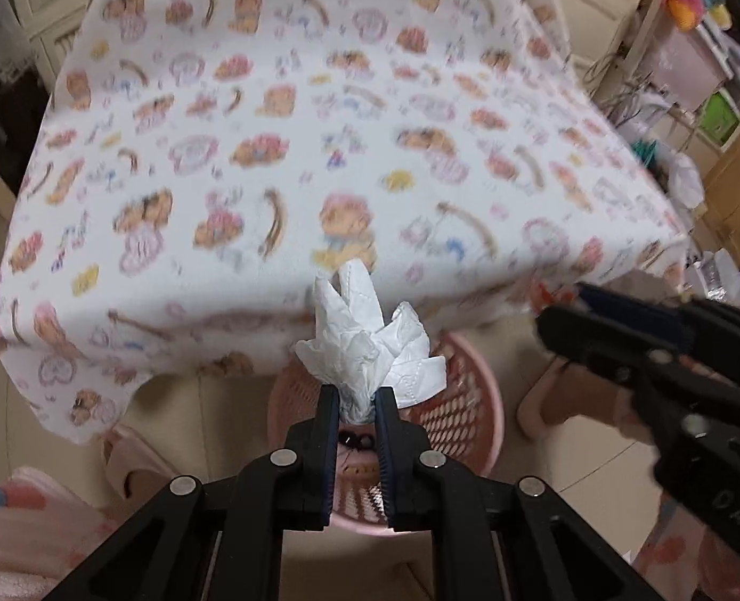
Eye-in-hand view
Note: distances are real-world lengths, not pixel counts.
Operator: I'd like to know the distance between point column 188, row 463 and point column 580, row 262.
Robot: 58.0 cm.
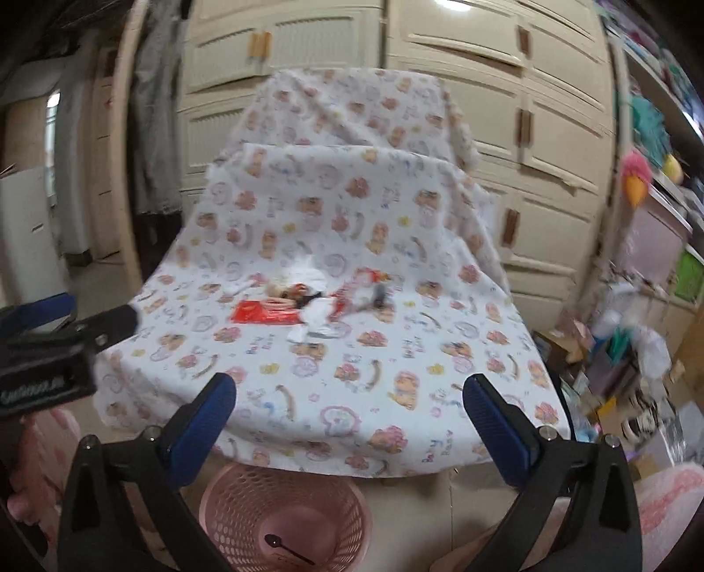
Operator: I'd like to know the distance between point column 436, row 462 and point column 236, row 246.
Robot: 39.4 cm.
